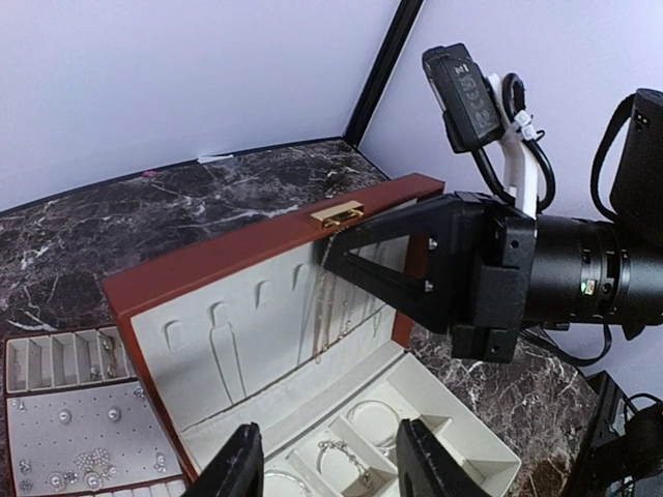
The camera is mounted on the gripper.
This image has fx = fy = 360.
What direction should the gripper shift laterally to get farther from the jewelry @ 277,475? right
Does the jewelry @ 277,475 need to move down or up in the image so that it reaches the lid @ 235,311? up
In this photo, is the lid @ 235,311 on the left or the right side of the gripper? left
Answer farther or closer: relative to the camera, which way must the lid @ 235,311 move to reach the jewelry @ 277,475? farther
